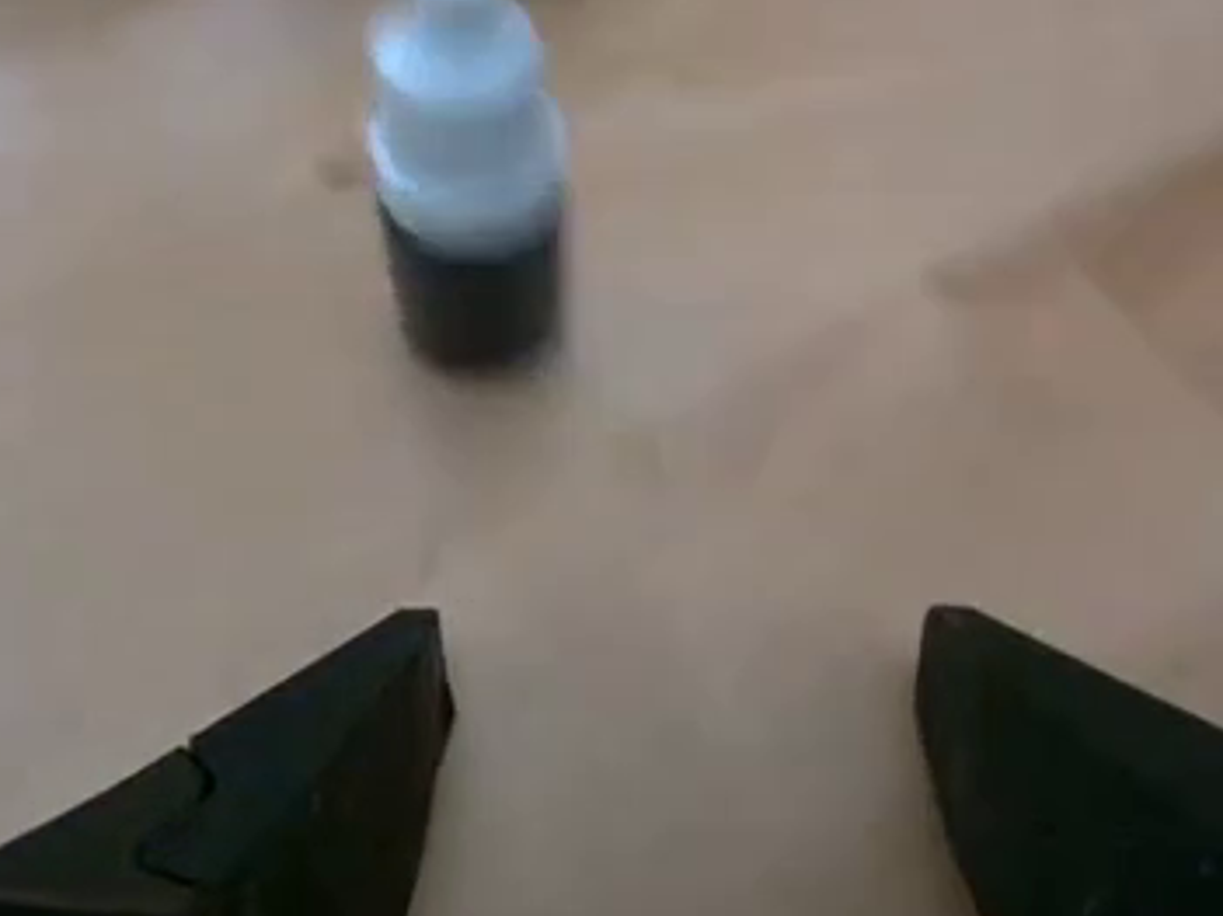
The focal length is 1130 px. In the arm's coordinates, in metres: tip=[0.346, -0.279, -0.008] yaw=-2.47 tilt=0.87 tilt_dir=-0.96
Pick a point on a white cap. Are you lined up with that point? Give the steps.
White cap: pixel (465, 130)
Spot straight below the gripper: (643, 656)
Error right in the picture ≈ -0.018 m
Error up in the picture ≈ 0.036 m
Picture right, in the arm's axes = (cos(yaw), sin(yaw)) = (cos(-2.47), sin(-2.47)) = (-0.783, -0.622)
Picture up, in the arm's axes = (-sin(yaw), cos(yaw)) = (0.622, -0.783)
Move = error right · picture right + error up · picture up = -0.018 · (-0.783, -0.622) + 0.036 · (0.622, -0.783) = (0.036, -0.017) m
Target = tip + move = (0.346, -0.279) + (0.036, -0.017) = (0.382, -0.296) m
Distance to move = √(0.036² + (-0.017)²) = 0.040 m
Lined up (within 0.02 m)? 0.040 ≥ 0.02, so no
